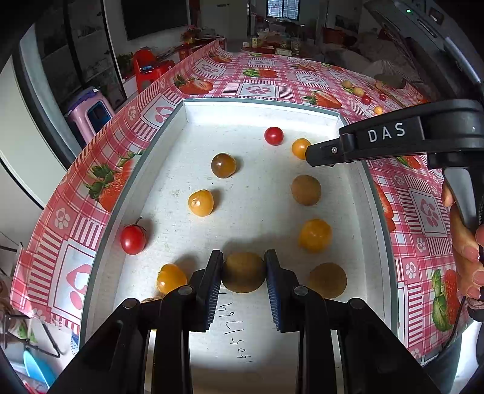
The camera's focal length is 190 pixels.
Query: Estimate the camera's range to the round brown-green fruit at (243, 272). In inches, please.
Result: Looks like 4.0 inches.
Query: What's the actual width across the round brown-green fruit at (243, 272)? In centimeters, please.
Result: About 2.4 centimeters.
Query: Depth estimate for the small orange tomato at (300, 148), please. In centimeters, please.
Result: Estimated at 17.8 centimeters.
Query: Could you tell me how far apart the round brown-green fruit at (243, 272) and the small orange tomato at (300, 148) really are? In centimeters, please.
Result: 13.6 centimeters or so.
